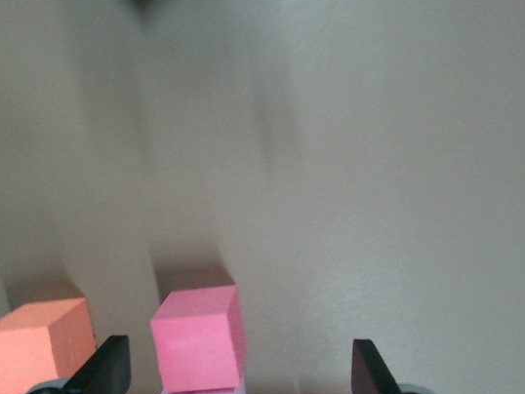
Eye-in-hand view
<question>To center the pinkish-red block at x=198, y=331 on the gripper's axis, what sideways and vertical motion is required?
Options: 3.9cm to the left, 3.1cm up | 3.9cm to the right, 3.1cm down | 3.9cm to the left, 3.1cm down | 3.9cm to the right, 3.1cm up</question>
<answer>3.9cm to the left, 3.1cm down</answer>
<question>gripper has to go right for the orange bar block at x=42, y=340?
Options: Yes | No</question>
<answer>No</answer>
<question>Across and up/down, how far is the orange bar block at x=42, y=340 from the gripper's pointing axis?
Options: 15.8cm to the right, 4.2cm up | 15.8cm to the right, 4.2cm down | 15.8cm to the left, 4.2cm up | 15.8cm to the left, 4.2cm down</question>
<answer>15.8cm to the left, 4.2cm down</answer>
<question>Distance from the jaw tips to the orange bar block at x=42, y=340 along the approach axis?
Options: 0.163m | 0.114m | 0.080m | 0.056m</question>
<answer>0.114m</answer>
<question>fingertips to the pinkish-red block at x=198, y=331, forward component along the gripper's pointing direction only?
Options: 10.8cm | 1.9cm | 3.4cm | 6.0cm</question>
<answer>10.8cm</answer>
